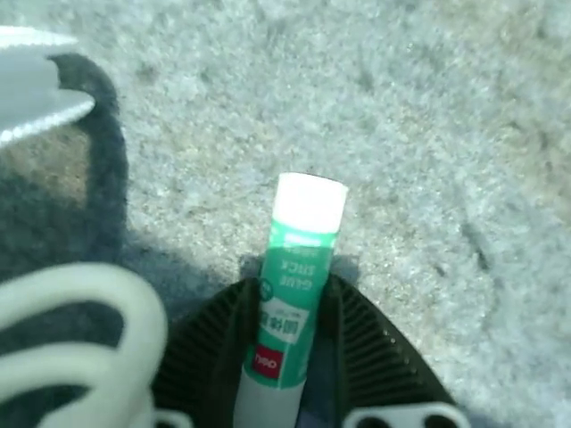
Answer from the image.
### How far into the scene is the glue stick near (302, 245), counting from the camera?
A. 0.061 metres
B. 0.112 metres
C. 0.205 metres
B.

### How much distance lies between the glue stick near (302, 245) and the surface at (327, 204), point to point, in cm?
1.3 centimetres.

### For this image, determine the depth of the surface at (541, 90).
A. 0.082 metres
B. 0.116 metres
B.

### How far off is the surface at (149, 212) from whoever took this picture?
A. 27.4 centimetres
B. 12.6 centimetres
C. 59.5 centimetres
B.

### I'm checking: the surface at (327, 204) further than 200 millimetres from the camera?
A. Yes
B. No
B.

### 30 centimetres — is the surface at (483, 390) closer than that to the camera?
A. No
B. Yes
B.

